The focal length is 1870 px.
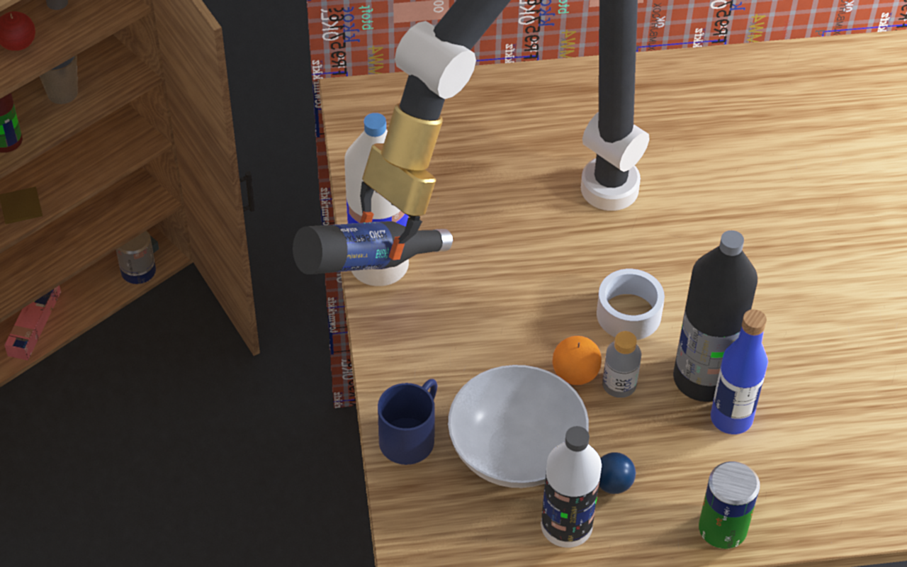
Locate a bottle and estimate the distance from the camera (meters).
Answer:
[713,315], 2.485 meters

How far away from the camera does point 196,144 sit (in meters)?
3.536

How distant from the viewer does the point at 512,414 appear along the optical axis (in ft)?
8.589

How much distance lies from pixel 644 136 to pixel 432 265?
1.208 ft

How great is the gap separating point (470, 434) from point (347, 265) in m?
0.369

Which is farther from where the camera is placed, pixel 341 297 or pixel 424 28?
pixel 341 297

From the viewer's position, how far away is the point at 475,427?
8.515 feet

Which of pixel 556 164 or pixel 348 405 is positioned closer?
pixel 556 164

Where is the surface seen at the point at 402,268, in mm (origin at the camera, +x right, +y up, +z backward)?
(-75, 22, -2759)

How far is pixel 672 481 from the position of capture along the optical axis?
8.406ft

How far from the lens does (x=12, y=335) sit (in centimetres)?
380.5

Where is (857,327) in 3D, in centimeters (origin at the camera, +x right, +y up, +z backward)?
(58.9, -6.5, -272.7)

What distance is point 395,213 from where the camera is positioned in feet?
8.678

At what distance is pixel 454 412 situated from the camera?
2563 mm

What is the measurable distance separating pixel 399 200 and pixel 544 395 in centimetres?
42.1

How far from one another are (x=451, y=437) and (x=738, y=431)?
40.8 centimetres

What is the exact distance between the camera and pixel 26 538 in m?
3.576

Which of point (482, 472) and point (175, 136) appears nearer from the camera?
point (482, 472)
